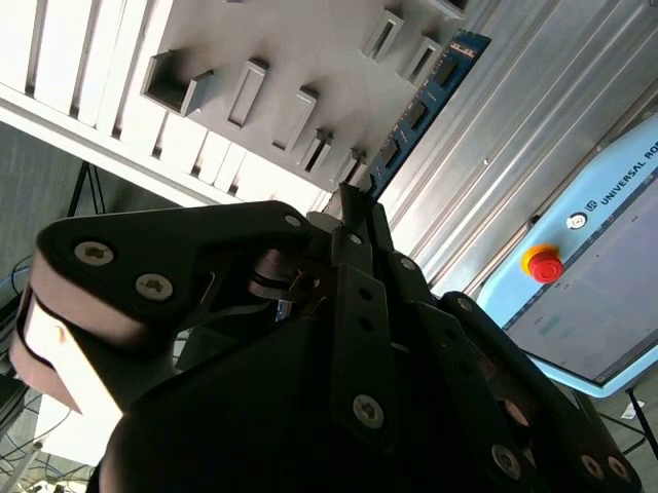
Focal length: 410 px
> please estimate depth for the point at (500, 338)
11.5 cm from the camera.
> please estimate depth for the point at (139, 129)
38.0 cm from the camera.
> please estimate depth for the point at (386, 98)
34.9 cm from the camera.
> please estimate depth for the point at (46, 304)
7.4 cm from the camera.
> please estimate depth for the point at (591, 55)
33.0 cm from the camera.
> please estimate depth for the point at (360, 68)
33.7 cm from the camera.
